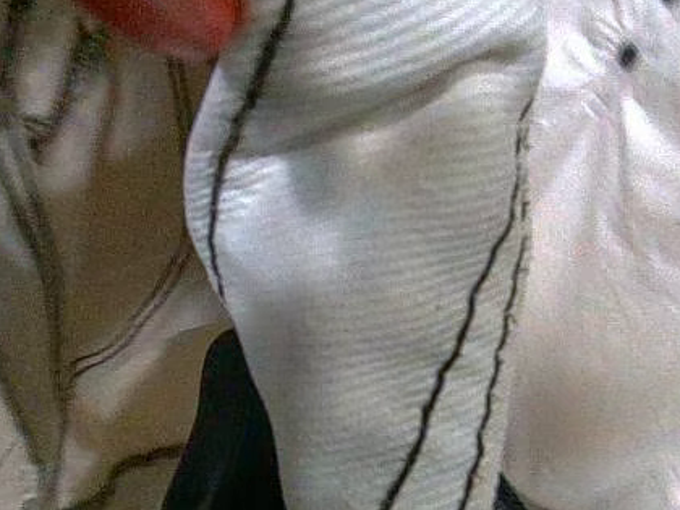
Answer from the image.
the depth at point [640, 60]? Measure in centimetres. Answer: About 31.3 centimetres.
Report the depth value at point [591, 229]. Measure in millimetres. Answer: About 367 millimetres.
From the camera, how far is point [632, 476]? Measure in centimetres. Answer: About 40.3 centimetres.
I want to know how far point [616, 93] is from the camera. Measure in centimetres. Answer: About 32.7 centimetres.
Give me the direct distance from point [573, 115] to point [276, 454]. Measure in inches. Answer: About 12.7 inches.
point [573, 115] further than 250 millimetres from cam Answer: Yes.
